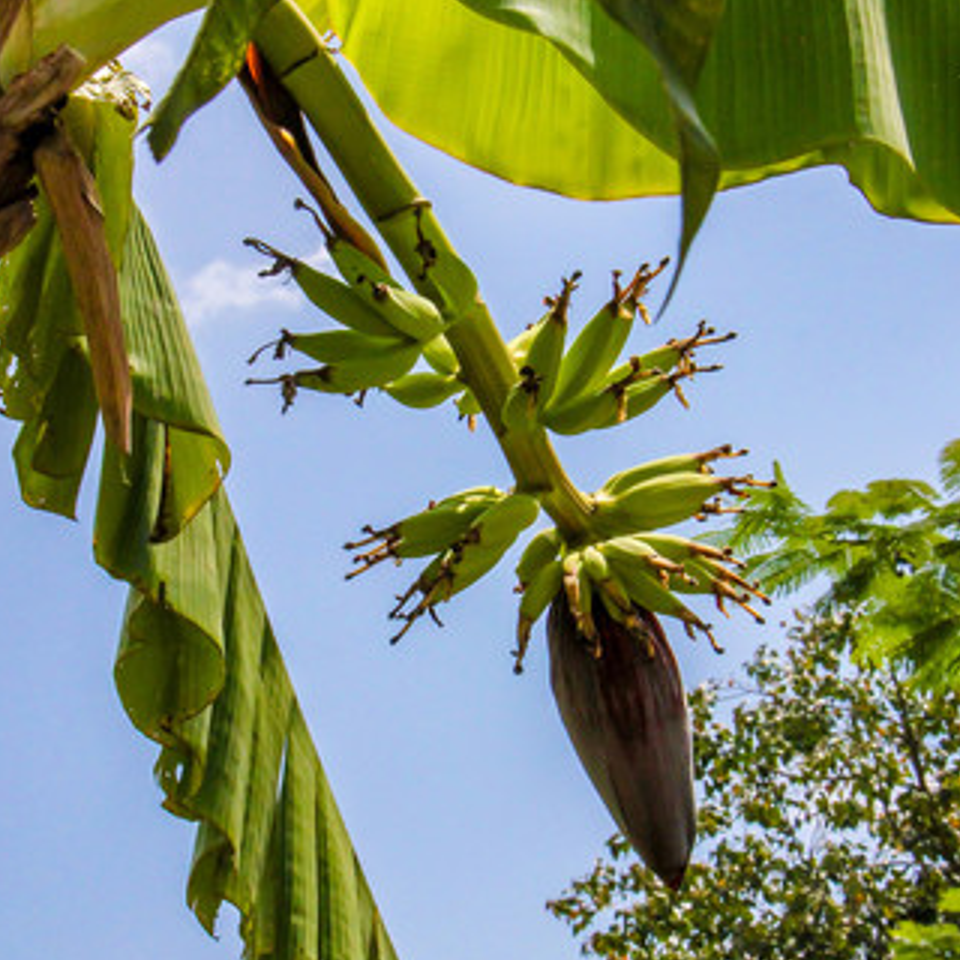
1. Need the purple banana flower bud at (628, 730)'s length.
A: 0.20 metres
B: 1.73 metres
C: 0.84 metres
D: 0.41 metres
A
2. What's the curved banana at (601, 340)'s width (metres)?
0.03 metres
3. How far does the camera sit from the curved banana at (601, 340)?
A: 1.34 metres
B: 0.82 metres
A
4. From end to end, how long is the curved banana at (601, 340)?
A: 0.07 metres
B: 0.13 metres
B
5. Estimate the real-world distance between the banana inflorescence stalk at (520, 409) and the purple banana flower bud at (628, 730).
A: 0.33 metres
B: 0.22 metres
B
